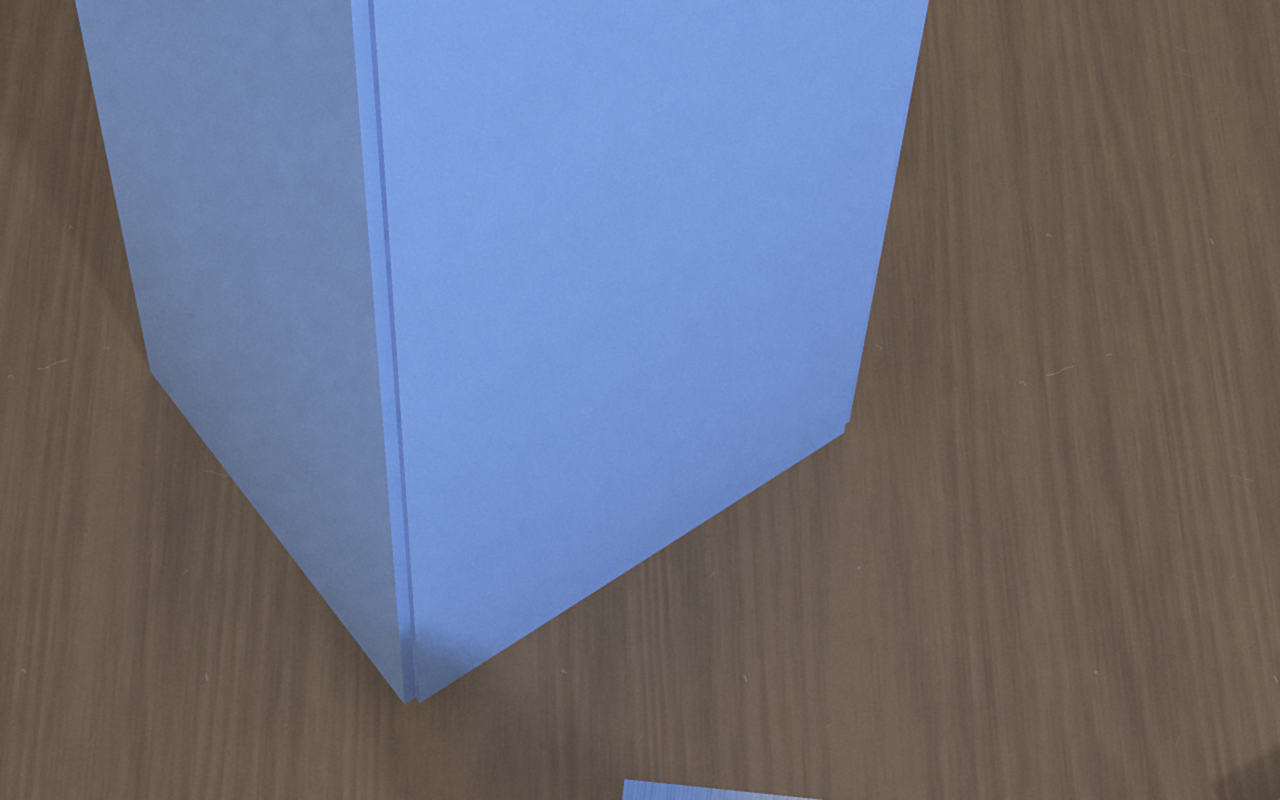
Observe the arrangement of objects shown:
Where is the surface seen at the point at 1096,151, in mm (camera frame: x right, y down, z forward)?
(240, -131, 1515)

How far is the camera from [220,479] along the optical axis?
1.392 m

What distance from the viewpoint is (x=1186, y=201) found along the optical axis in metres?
1.500

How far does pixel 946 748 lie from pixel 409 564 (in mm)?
279

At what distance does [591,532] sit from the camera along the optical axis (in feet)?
4.312

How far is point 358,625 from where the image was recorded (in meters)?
1.329

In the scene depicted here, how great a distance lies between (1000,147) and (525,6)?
0.599 metres

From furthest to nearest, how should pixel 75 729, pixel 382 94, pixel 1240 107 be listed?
1. pixel 1240 107
2. pixel 75 729
3. pixel 382 94

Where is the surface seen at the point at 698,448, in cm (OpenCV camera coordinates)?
(2.7, 2.2, 132.1)

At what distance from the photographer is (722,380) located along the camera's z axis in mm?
1282

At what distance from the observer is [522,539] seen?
1272mm

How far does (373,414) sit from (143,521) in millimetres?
292

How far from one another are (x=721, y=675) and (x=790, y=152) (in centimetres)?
29.6

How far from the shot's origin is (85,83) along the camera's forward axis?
4.970 ft

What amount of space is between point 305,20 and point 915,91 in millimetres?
639

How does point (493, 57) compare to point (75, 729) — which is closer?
point (493, 57)

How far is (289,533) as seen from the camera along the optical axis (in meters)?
1.351

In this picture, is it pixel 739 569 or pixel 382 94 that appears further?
pixel 739 569

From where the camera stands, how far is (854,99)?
45.74 inches

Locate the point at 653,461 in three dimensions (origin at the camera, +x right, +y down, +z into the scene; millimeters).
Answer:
(6, 28, 1300)

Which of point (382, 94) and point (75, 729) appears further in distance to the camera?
point (75, 729)

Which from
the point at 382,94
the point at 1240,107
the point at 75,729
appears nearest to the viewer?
the point at 382,94

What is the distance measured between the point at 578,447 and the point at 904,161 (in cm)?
34.7
